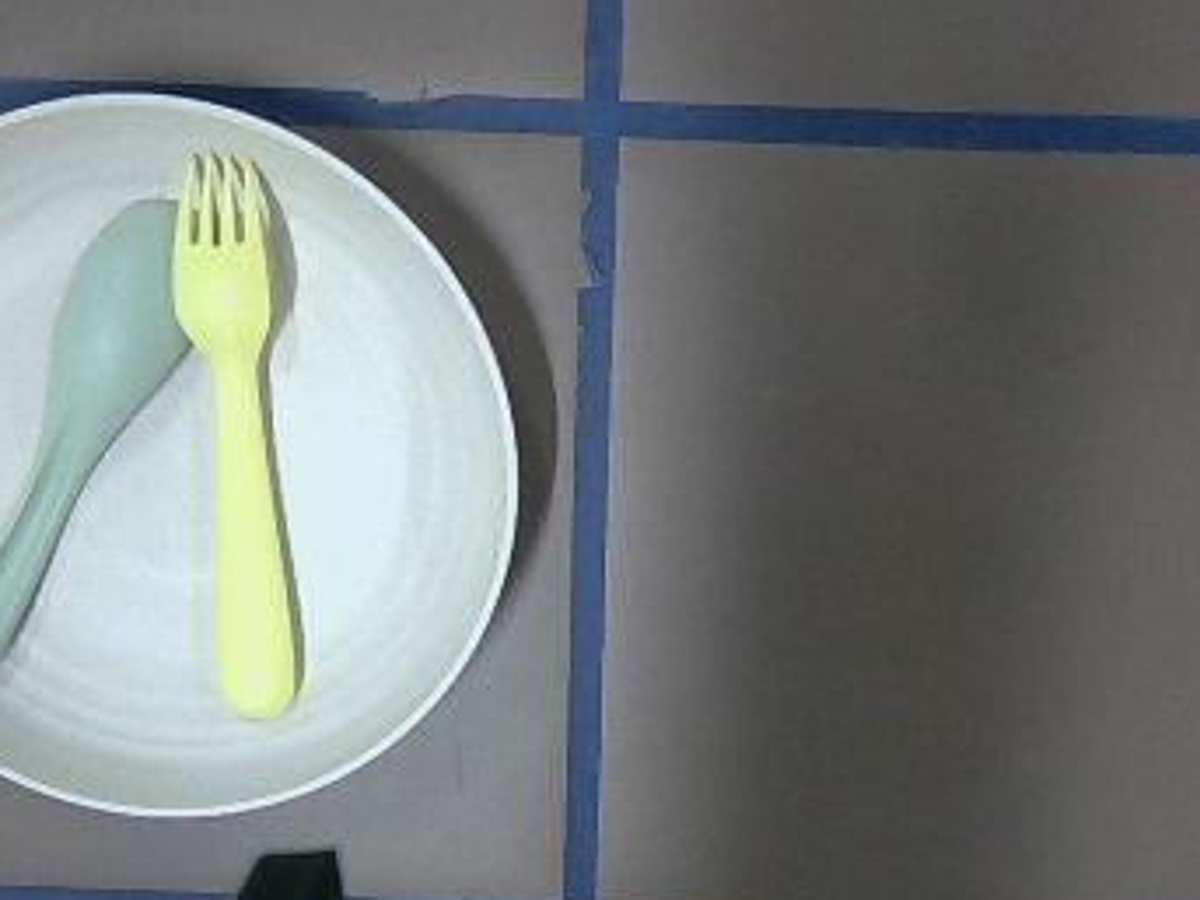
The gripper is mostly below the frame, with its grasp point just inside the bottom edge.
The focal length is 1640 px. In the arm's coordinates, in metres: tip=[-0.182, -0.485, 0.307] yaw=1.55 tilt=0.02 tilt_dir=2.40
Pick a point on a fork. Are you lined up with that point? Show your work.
Fork: pixel (222, 281)
Where the gripper would land: (768, 414)
Gap right in the picture: about -0.146 m
Gap up in the picture: about 0.041 m
Picture right, in the arm's axes = (cos(yaw), sin(yaw)) = (cos(1.55), sin(1.55)) = (0.021, 1.000)
Picture up, in the arm's axes = (-sin(yaw), cos(yaw)) = (-1.000, 0.021)
Move = gap right * picture right + gap up * picture up = -0.146 * (0.021, 1.000) + 0.041 * (-1.000, 0.021) = (-0.044, -0.145) m
New position = tip + move = (-0.182, -0.485) + (-0.044, -0.145) = (-0.226, -0.630) m
Length of the move = sqrt((-0.044)^2 + (-0.145)^2) = 0.152 m
Lined up (within 0.02 m)? 0.152 >= 0.02, so no
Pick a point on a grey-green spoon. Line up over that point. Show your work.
Grey-green spoon: pixel (113, 344)
Where the gripper would land: (768, 414)
Gap right in the picture: about -0.178 m
Gap up in the picture: about 0.024 m
Picture right, in the arm's axes = (cos(yaw), sin(yaw)) = (cos(1.55), sin(1.55)) = (0.021, 1.000)
Picture up, in the arm's axes = (-sin(yaw), cos(yaw)) = (-1.000, 0.021)
Move = gap right * picture right + gap up * picture up = -0.178 * (0.021, 1.000) + 0.024 * (-1.000, 0.021) = (-0.028, -0.177) m
New position = tip + move = (-0.182, -0.485) + (-0.028, -0.177) = (-0.210, -0.662) m
Length of the move = sqrt((-0.028)^2 + (-0.177)^2) = 0.179 m
Lined up before the move (within 0.02 m)? 0.179 >= 0.02, so no
